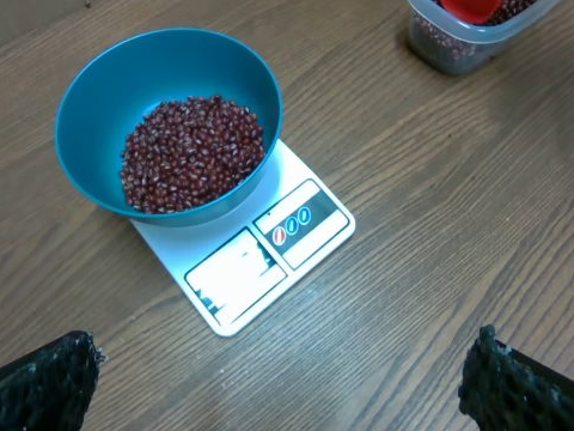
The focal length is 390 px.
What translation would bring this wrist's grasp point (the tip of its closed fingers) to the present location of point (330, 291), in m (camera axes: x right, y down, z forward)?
(0.039, 0.031, 0.238)

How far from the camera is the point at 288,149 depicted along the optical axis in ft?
1.28

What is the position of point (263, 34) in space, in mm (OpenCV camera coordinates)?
(-27, -212, 454)

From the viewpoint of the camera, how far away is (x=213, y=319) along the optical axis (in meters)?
0.31

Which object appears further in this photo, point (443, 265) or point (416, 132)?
point (416, 132)

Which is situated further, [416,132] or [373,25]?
[373,25]

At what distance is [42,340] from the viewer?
1.053 feet

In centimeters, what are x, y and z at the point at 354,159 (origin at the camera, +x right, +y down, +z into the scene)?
(6.7, -5.5, 38.5)

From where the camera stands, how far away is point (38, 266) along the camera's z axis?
347mm

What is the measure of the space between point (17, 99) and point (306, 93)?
318mm

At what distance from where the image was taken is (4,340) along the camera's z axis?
32.2cm

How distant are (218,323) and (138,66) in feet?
0.74

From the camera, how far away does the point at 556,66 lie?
1.405 feet

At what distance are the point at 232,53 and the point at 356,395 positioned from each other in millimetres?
292

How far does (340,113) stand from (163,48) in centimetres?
18.3

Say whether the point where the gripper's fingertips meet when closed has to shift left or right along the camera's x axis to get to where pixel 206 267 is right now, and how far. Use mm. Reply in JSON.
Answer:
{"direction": "left", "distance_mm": 66}

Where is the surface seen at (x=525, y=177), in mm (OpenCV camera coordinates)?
(231, -36, 374)

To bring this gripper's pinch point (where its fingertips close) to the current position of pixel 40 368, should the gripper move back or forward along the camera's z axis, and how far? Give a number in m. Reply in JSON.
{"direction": "back", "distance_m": 0.021}

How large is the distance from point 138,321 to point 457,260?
0.923 feet

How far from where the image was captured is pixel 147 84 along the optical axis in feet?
1.13

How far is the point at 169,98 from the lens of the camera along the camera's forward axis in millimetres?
359

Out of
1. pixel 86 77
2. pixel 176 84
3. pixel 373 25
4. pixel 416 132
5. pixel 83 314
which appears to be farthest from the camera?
pixel 373 25

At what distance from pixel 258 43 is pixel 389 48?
5.89 inches

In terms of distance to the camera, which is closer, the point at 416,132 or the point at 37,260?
the point at 37,260

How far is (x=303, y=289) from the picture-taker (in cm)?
33.5

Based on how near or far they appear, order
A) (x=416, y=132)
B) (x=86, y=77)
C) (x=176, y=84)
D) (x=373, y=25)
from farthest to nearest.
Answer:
(x=373, y=25), (x=416, y=132), (x=176, y=84), (x=86, y=77)

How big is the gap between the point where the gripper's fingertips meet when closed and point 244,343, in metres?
0.24
